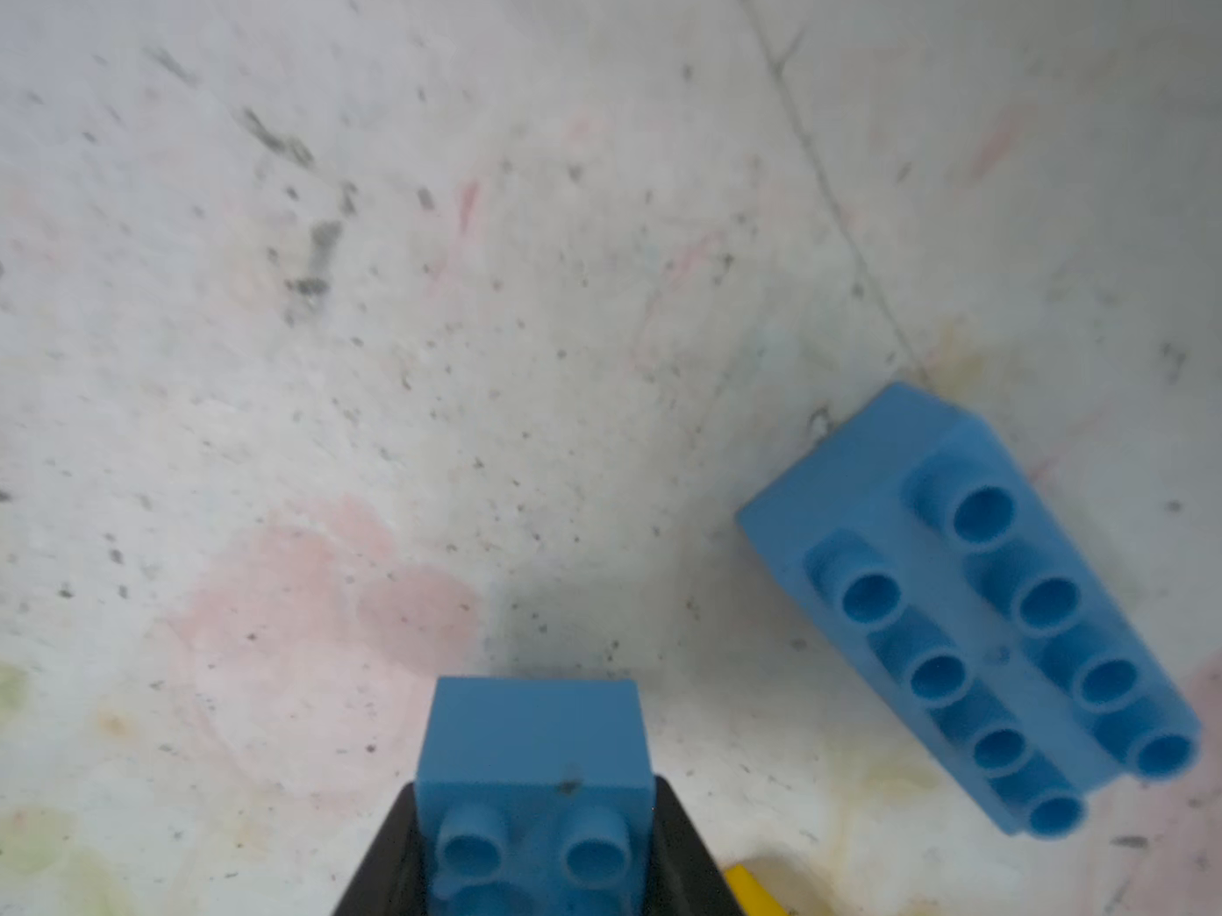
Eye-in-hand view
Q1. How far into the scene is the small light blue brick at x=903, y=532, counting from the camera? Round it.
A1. 8 cm

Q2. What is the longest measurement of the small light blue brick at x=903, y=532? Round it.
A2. 7 cm

